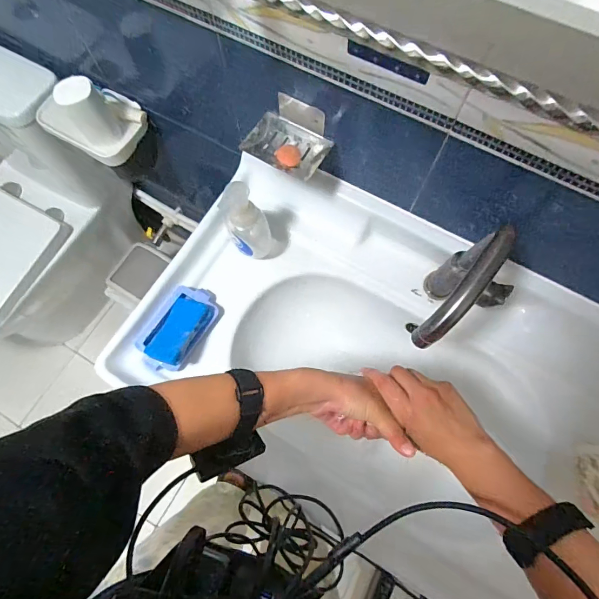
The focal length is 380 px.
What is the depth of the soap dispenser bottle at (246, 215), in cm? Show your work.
Endpoints: (228, 184), (265, 258)
Physical size ≈ 12.8 cm
Apparent size = √((265 − 228)² + (258 − 184)²) = 83 px
Distance = focal length × physical size / apparent size = 380 × 12.8 / 83 = 58.6 cm
